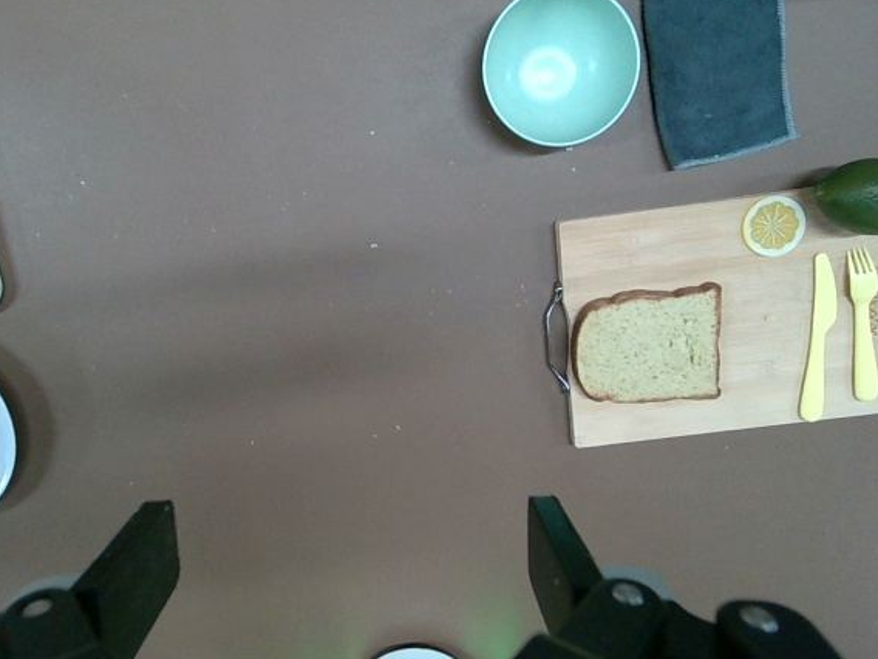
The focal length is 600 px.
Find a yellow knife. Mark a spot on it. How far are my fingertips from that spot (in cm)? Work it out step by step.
Where the fingertips would meet: pixel (353, 508), depth ≈ 16.4 cm
Yellow knife: pixel (824, 302), depth ≈ 58.6 cm
Forward = object depth − fingertip depth = 58.6 − 16.4 = 42.2 cm
Right of the fingertips ≈ 43.8 cm
Down from the fingertips ≈ -4.7 cm
Straight-line distance = √(forward² + right² + down²) = √(42.2² + 43.8² + (-4.7)²) = 61.0 cm
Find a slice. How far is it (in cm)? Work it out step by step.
Pixel: (645, 345)
Opposite edges: (573, 347), (718, 339)
Size in pixels = √((718 − 573)² + (347 − 339)²) = 145 px
Physical size ≈ 14.7 cm
Distance from the camera = focal length × physical size ÷ size in pixels = 600 × 14.7 ÷ 145 = 60.8 cm
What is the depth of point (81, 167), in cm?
57.8
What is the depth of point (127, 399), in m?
0.63
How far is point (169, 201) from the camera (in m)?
0.58
